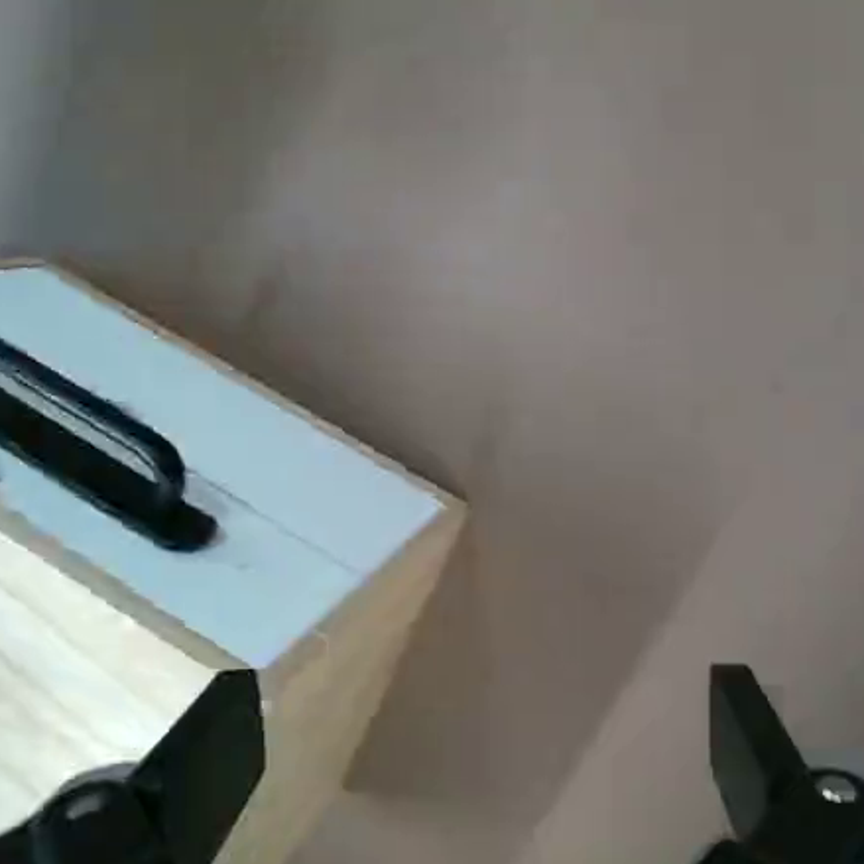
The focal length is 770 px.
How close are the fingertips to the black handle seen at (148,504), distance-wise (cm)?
Around 23.2 cm to the black handle seen at (148,504).
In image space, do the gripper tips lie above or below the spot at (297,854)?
In the photo, the gripper tips are above the spot at (297,854).
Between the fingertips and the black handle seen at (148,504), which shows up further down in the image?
The fingertips are further down in the image.
